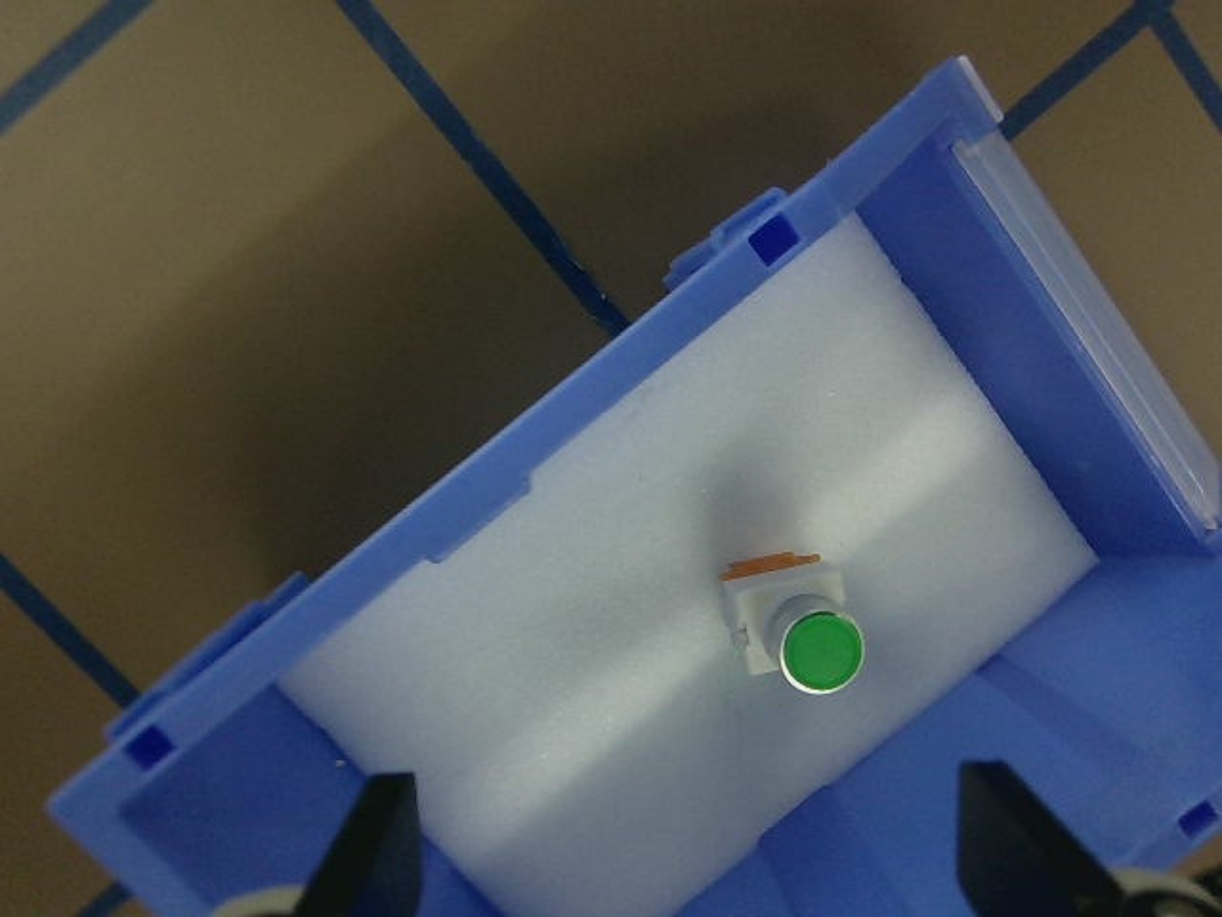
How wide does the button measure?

2.9cm

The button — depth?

31.0cm

